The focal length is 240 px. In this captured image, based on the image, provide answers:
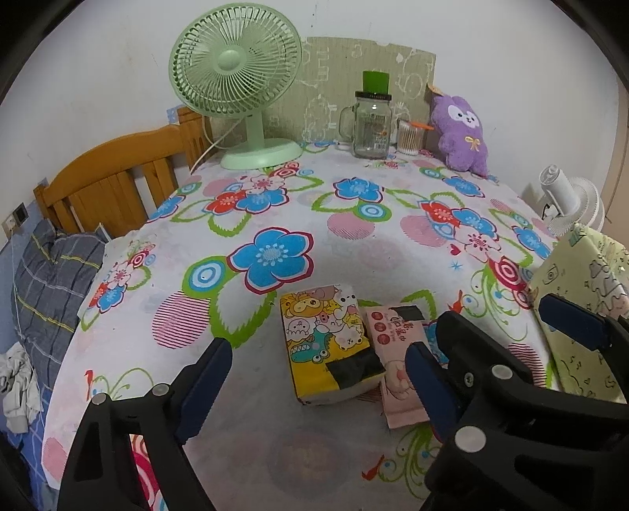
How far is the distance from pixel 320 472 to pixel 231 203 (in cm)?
31.7

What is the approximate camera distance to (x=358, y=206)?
11.61 inches

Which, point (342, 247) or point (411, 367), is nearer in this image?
point (411, 367)

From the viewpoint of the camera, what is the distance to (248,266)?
220 millimetres

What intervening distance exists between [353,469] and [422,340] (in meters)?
0.096

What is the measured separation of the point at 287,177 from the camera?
0.371m

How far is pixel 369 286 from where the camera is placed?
0.659 feet

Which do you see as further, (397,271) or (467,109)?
(467,109)

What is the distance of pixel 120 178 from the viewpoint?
1.679 ft

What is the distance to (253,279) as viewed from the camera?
0.208 metres

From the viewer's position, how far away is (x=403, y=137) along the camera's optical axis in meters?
0.462

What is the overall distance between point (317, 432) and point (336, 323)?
68mm

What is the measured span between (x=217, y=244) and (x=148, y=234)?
0.127 metres

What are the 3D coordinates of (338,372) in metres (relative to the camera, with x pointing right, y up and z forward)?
(0.012, -0.053, 0.124)

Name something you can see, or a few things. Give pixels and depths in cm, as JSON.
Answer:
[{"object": "slimmer pink wipes pack", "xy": [395, 362], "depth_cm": 14.1}, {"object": "flower-print bench", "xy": [275, 452], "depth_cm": 11.1}, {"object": "yellow cartoon tissue pack", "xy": [328, 344], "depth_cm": 13.7}]

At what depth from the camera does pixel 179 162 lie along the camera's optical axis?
0.538 m

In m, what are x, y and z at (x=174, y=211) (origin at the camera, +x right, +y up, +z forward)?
(-0.213, 0.095, 0.309)

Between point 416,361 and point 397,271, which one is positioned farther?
point 397,271
